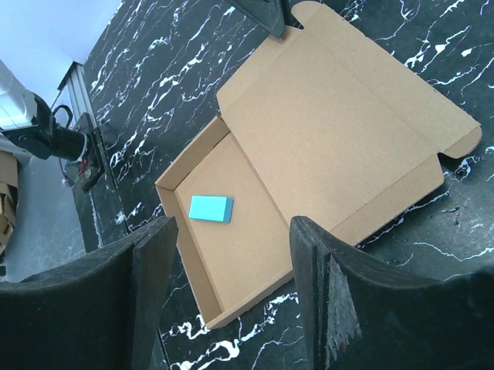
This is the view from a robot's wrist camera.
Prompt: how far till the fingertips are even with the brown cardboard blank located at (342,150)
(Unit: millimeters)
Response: About 111 mm

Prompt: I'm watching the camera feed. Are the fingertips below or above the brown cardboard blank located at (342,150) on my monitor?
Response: Below

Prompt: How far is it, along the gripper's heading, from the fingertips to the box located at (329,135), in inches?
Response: About 5.1 in

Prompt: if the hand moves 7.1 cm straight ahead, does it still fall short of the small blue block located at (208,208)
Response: Yes

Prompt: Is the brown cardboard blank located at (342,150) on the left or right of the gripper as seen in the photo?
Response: Right

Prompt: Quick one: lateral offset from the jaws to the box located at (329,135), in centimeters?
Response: Right by 8.5 cm

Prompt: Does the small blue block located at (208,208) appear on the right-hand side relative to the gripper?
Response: No

